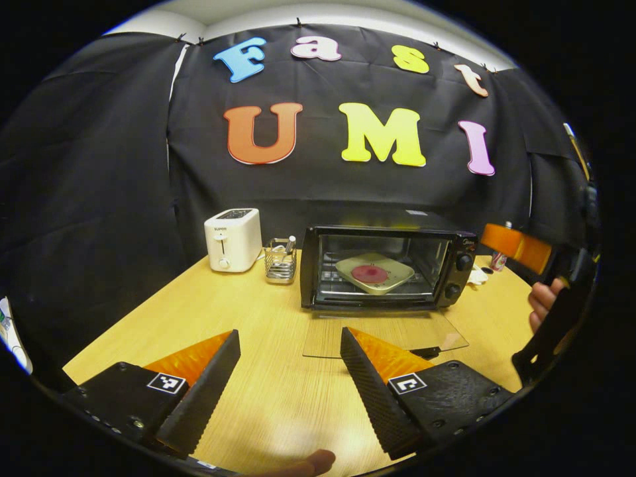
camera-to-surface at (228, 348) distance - 109 mm
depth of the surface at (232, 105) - 617 mm
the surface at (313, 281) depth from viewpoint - 373 mm
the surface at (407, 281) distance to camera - 413 mm
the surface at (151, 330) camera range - 268 mm
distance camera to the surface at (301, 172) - 728 mm
